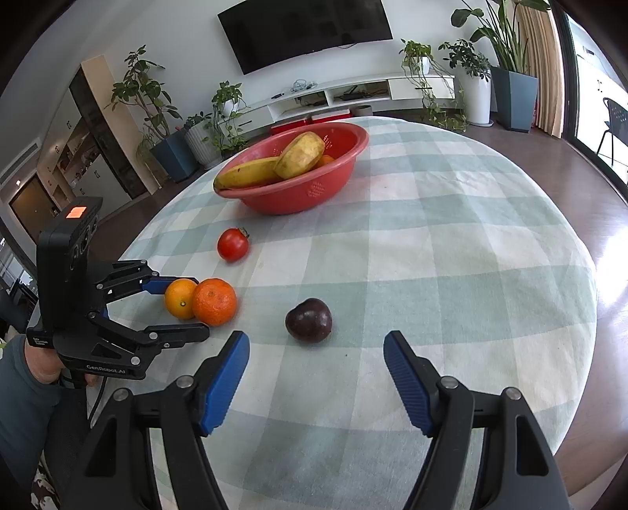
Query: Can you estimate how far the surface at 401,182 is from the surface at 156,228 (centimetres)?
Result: 41.6 cm
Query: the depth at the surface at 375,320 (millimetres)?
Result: 158 mm
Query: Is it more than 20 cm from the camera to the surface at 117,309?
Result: yes
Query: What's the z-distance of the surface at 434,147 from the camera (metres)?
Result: 0.293 m
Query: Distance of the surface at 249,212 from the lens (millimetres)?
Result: 299 mm
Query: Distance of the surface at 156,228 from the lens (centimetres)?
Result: 37.5 cm
